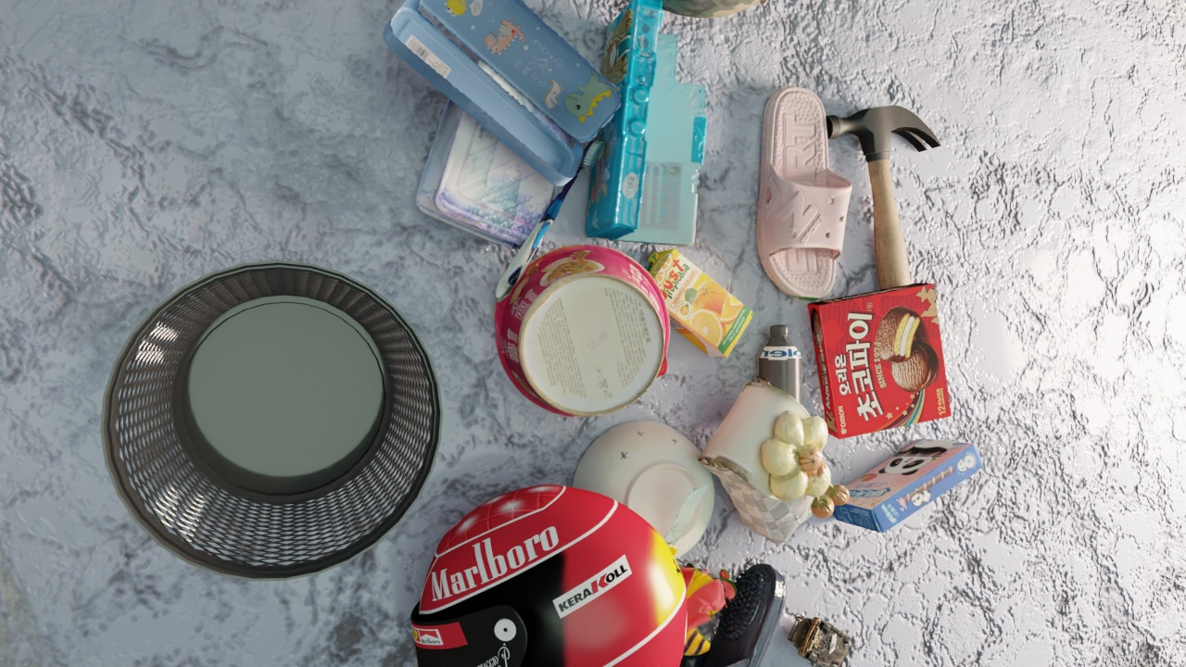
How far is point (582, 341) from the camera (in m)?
0.785
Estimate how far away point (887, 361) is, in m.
0.942
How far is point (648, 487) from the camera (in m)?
0.836
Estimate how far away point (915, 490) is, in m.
0.947
